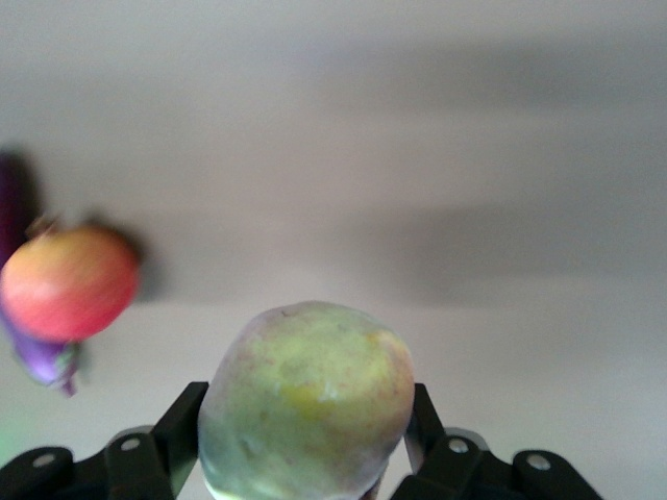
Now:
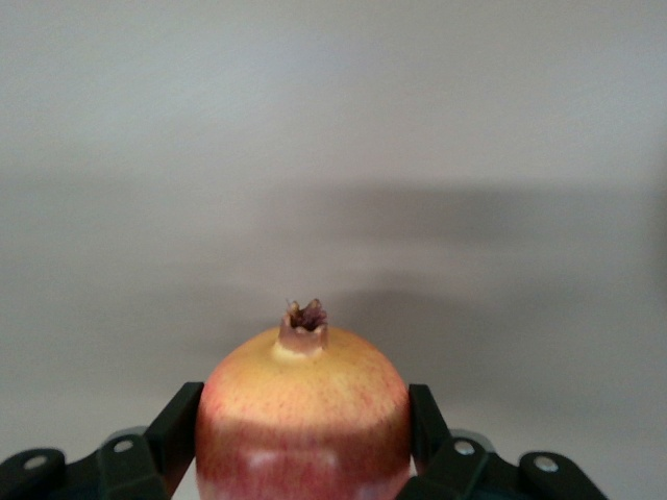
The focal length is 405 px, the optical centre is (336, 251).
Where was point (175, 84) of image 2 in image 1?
out of view
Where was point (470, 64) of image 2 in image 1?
out of view
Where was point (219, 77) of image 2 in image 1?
out of view
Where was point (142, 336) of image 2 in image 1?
[125, 98]
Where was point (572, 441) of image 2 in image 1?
[573, 182]
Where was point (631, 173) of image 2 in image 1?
out of view
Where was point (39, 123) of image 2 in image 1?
out of view
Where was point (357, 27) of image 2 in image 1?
out of view
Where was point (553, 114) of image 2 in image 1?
out of view
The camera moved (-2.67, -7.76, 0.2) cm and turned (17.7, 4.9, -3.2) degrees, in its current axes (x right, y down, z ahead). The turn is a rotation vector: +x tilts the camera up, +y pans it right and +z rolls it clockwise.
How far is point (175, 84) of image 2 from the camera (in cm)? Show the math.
Same point in image 1: out of view, so can't triangulate
Depth by eye ~ 21.2 cm
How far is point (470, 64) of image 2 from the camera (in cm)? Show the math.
Same point in image 1: out of view, so can't triangulate
Depth by eye ~ 20.3 cm
